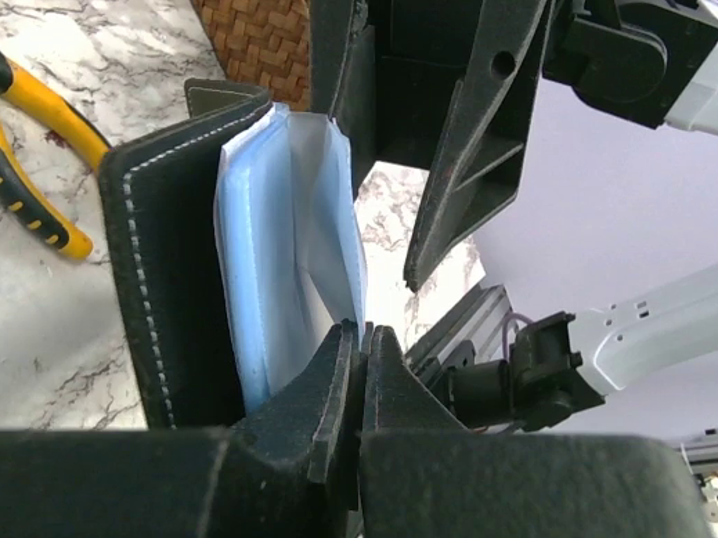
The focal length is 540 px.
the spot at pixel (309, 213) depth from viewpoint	13.4cm.
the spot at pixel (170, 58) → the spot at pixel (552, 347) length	37.5cm.
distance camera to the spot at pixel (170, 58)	34.2cm.
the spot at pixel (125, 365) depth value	25.8cm.
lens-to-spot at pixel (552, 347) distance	47.3cm.
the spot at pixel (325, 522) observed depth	6.2cm.
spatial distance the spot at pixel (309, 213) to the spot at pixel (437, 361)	44.3cm.
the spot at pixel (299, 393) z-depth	9.5cm.
